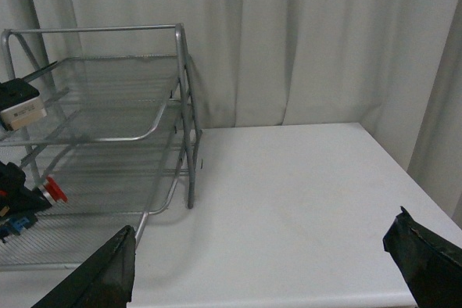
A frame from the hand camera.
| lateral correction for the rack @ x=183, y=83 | left |
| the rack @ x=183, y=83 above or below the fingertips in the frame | above |
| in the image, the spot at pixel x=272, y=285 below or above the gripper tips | below |
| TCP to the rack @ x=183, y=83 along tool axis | 400 mm |
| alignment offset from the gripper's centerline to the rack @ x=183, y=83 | left: 74 mm; down: 73 mm |
